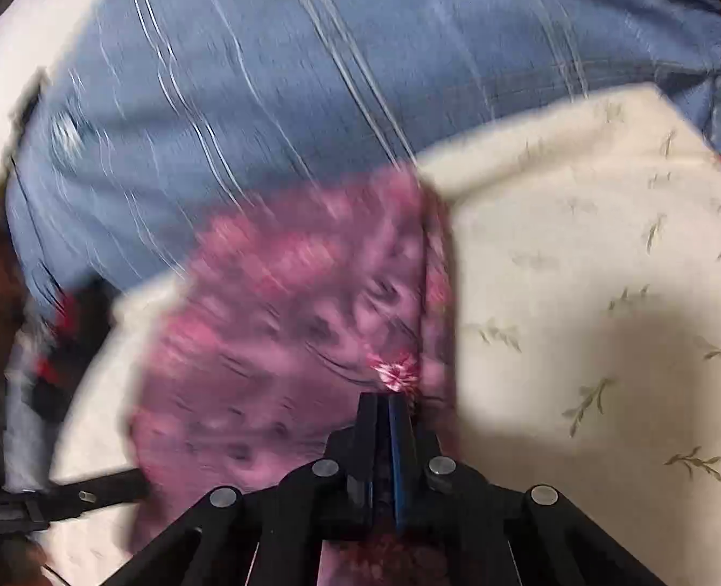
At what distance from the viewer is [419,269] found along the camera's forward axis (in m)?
0.155

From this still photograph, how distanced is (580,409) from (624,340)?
0.034 metres

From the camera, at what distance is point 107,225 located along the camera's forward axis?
34.9 cm

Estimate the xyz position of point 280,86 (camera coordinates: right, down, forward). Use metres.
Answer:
(-0.065, -0.164, 0.222)

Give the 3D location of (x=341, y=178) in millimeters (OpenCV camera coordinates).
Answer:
(-16, -93, 260)

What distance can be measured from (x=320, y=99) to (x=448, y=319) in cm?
19.1

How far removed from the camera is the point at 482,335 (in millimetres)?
135

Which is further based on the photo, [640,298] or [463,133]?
[463,133]

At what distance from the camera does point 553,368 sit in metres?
0.109

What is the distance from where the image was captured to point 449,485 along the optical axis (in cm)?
6.7

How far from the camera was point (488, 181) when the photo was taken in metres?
0.205

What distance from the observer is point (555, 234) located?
0.492 ft

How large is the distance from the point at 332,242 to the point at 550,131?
16.4 centimetres

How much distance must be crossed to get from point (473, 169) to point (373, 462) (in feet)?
0.642

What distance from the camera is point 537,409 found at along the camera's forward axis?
0.102 meters

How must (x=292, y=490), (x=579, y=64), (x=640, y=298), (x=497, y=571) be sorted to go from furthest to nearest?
(x=579, y=64) → (x=640, y=298) → (x=292, y=490) → (x=497, y=571)

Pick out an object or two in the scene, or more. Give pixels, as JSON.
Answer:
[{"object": "cloth", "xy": [278, 325]}]

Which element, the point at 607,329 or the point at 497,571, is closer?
the point at 497,571
